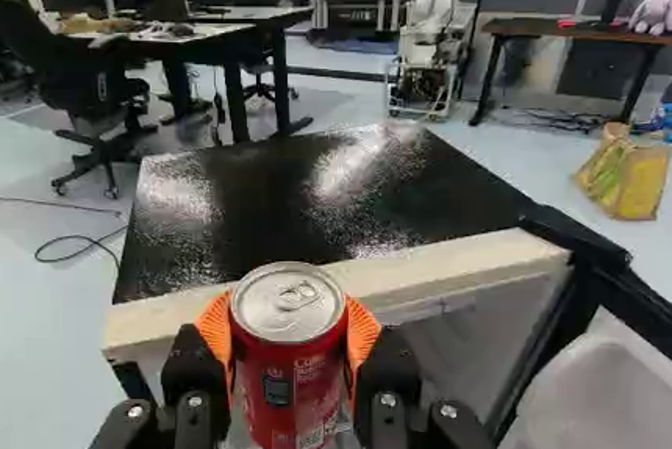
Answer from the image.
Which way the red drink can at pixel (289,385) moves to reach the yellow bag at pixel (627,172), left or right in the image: right.
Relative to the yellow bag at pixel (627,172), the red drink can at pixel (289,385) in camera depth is closer.
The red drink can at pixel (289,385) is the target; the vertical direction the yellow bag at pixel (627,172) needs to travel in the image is down.
